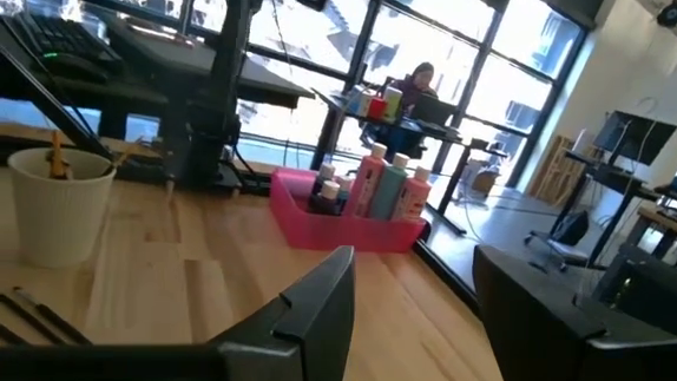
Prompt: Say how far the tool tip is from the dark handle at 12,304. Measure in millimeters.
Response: 429

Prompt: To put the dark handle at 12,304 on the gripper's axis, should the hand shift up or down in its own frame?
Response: down

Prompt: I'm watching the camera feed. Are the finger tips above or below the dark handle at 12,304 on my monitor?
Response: above

